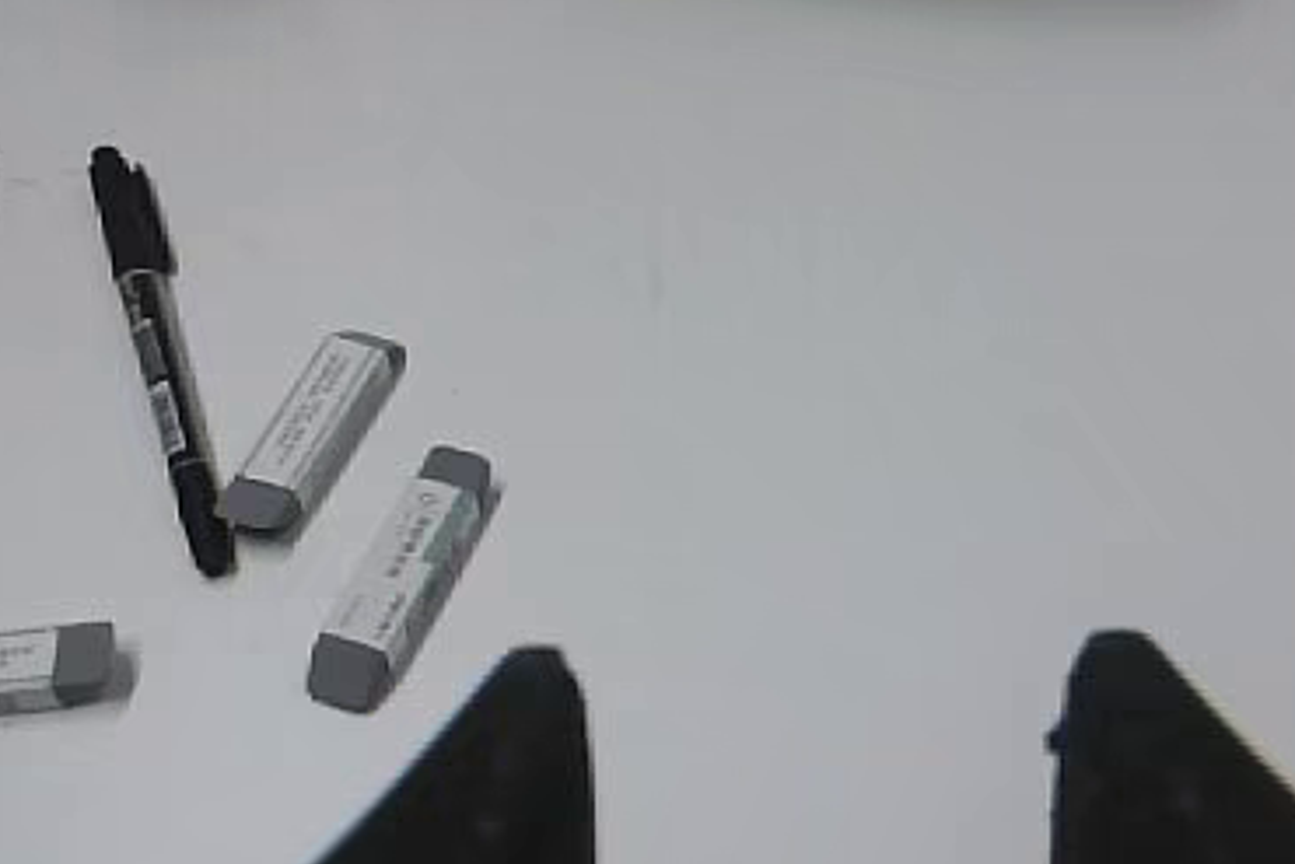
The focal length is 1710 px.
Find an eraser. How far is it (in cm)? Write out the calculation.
Position in the image: (400, 575)
Opposite edges: (334, 706), (475, 452)
Apparent size = √((475 - 334)² + (706 - 452)²) = 291 px
Actual size ≈ 6.3 cm
Distance from the camera = focal length × actual size / apparent size = 1710 × 6.3 / 291 = 37.0 cm
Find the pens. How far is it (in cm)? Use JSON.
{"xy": [162, 369], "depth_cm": 39.8}
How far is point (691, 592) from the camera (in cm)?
37.6
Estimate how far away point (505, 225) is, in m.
0.439
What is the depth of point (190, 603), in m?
0.370
